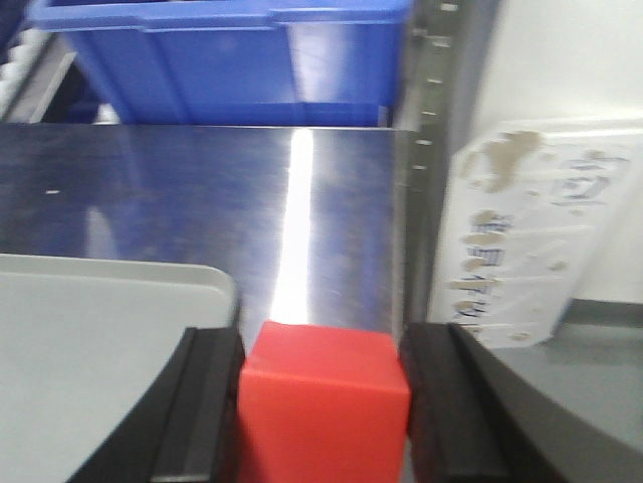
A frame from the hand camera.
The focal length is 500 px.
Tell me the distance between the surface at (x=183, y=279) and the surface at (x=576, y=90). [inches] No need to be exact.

24 in

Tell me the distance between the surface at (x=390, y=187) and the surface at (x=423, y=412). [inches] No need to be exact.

16 in

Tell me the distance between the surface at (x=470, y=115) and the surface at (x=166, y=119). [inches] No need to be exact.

19 in

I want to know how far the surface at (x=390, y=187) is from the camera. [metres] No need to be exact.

0.48 m

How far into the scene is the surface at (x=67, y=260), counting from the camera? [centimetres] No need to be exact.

42 cm

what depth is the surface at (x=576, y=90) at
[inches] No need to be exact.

28 in

